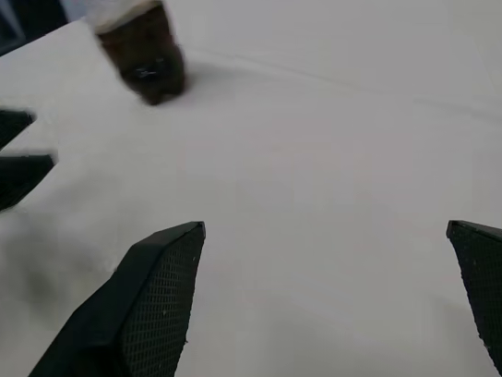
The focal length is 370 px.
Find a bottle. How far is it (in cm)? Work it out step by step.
Position in the image: (126, 17)
Opposite edges: (102, 46), (169, 24)
Size in pixels = √((169 − 102)² + (46 − 24)²) = 71 px
True size ≈ 6.1 cm
Distance = focal length × true size / size in pixels = 370 × 6.1 / 71 = 31.8 cm
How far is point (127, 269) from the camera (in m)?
0.07
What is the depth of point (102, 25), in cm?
30.5
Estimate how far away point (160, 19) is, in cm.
32.3
